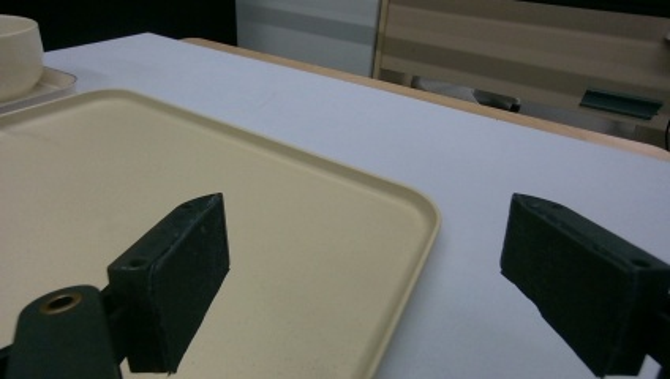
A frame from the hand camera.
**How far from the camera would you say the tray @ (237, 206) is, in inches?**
9.6 inches

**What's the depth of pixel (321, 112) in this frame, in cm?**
38.4 centimetres

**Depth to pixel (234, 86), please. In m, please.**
0.433 metres

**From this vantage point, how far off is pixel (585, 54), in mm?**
1141 millimetres

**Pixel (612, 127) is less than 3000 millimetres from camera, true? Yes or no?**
yes

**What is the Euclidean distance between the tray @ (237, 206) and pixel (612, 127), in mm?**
1862 millimetres

